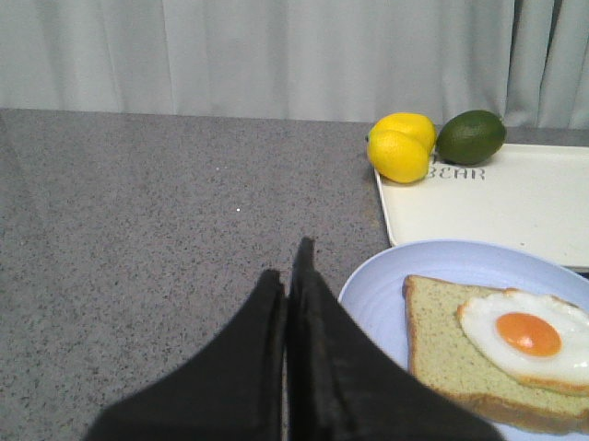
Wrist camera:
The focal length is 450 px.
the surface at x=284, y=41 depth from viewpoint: 25.5 in
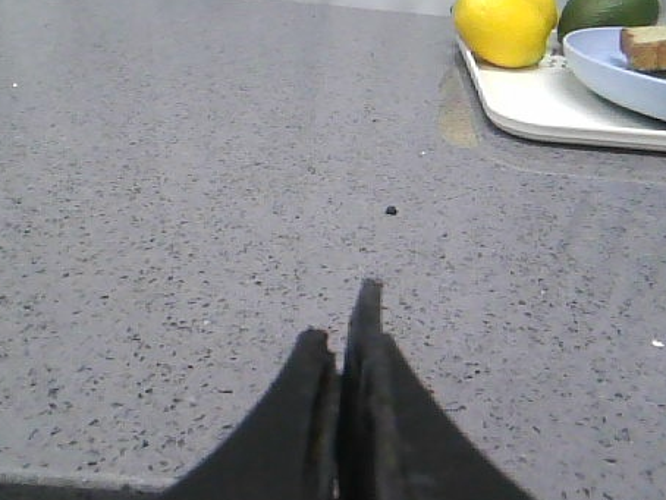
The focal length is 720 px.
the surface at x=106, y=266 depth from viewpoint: 10.8 in
